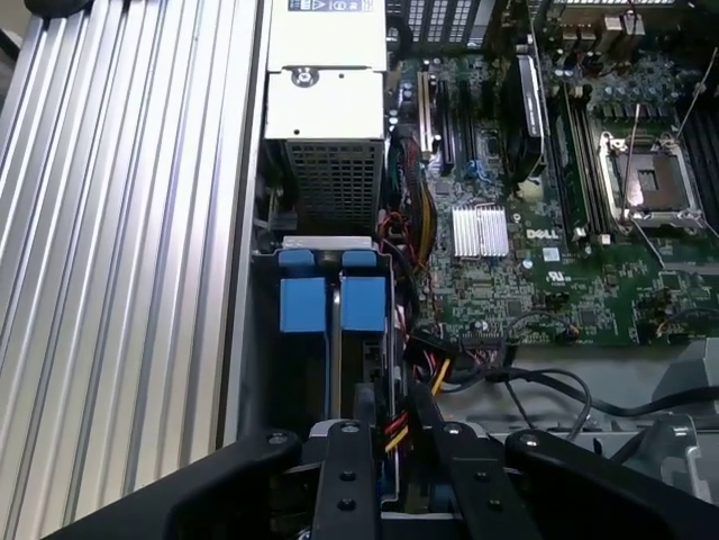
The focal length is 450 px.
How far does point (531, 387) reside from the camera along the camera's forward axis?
34.9 centimetres

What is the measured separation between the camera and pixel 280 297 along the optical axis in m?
0.215

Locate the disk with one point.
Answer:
(303,306)

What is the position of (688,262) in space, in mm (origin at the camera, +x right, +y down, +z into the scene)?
(276, -10, 370)

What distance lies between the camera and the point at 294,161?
253 mm

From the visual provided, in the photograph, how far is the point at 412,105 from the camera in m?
0.411

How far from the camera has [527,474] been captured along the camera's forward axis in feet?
0.337

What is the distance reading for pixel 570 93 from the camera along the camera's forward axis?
401mm

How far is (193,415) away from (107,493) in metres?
0.082

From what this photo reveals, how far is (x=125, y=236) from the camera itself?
1.308 feet

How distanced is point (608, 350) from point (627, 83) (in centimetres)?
25.9

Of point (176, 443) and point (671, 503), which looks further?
point (176, 443)

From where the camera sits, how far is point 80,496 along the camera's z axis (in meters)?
0.333

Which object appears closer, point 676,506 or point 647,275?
point 676,506

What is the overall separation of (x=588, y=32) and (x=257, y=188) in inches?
15.04

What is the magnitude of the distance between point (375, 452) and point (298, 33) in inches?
9.30

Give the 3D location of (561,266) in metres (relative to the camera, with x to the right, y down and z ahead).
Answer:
(0.167, -0.008, 0.368)
